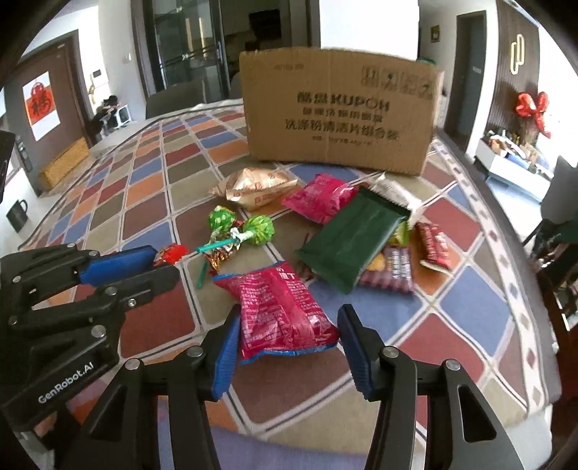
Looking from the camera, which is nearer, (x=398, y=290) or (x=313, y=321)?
(x=313, y=321)

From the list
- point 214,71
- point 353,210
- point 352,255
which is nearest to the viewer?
point 352,255

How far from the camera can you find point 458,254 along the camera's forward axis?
171mm

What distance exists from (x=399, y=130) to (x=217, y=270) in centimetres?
24.1

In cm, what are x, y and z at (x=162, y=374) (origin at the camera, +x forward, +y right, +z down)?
(6.2, -4.7, 4.6)

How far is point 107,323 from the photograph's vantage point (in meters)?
0.065

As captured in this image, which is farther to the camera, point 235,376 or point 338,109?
point 338,109

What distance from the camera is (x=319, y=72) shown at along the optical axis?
178 millimetres

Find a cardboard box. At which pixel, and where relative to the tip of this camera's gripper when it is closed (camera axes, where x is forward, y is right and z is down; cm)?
[336, 109], offset (7.9, 4.8, -19.1)

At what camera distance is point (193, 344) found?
0.130 metres

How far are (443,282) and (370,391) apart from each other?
138 mm

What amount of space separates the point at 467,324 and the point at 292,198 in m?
0.186

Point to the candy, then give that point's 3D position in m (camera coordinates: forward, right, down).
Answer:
[173,251], at (0.126, -0.074, 0.002)

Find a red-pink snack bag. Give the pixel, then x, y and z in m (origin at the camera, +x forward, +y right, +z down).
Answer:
[278,307], at (0.106, -0.006, 0.028)

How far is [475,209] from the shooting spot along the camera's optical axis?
0.699ft

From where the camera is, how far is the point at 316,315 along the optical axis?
105 millimetres

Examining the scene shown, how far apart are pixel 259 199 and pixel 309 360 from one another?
0.478 ft

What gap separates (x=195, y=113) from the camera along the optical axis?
0.596 meters

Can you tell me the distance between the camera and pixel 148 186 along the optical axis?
283 millimetres

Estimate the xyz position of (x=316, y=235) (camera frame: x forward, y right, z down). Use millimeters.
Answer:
(168, 19, -10)
